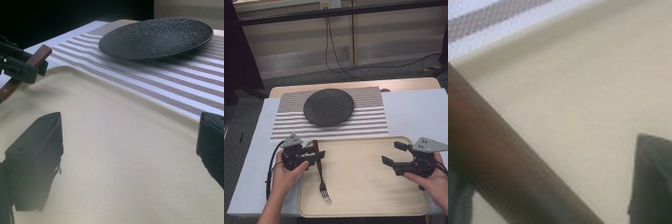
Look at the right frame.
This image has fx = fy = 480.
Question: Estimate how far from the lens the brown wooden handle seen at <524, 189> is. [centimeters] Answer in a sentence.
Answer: In camera coordinates, the brown wooden handle seen at <524, 189> has a depth of 8.3 cm.

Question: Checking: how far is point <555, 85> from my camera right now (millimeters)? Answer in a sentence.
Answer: The camera is separated from point <555, 85> by 189 mm.

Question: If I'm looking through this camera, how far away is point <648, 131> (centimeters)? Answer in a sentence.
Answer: Along the camera's viewing axis, point <648, 131> is 18.8 cm out.

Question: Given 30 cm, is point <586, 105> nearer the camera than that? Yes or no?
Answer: yes

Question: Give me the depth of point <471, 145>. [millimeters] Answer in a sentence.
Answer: The z-distance from the camera to point <471, 145> is 83 mm.

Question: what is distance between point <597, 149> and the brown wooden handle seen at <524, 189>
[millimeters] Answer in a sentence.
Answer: The brown wooden handle seen at <524, 189> lies at a distance from point <597, 149> of about 92 mm.

